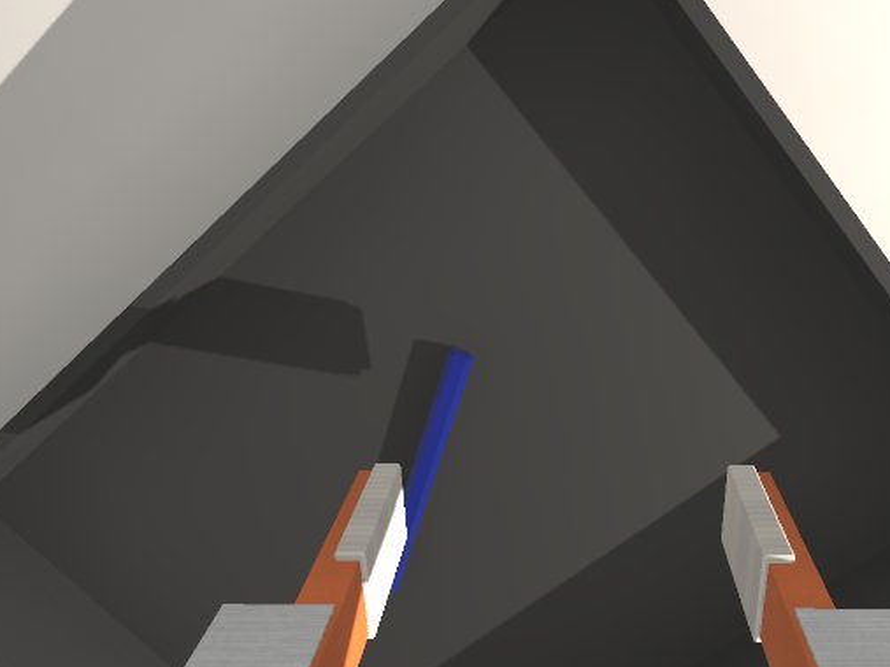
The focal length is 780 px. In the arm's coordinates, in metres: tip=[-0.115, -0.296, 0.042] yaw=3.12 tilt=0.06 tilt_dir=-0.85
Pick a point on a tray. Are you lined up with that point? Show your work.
Tray: pixel (583, 404)
Spot straight below the gripper: (570, 408)
Offset right in the picture ≈ 0.003 m
Offset up in the picture ≈ 0.001 m
Picture right, in the arm's axes = (cos(yaw), sin(yaw)) = (cos(3.12), sin(3.12)) = (-1.000, 0.022)
Picture up, in the arm's axes = (-sin(yaw), cos(yaw)) = (-0.022, -1.000)
Move = offset right × picture right + offset up × picture up = 0.003 × (-1.000, 0.022) + 0.001 × (-0.022, -1.000) = (-0.003, -0.001) m
Goal = tip + move = (-0.115, -0.296) + (-0.003, -0.001) = (-0.118, -0.297) m
Distance to move = √((-0.003)² + (-0.001)²) = 0.003 m
Lined up (within 0.02 m)? 0.003 < 0.02, so yes
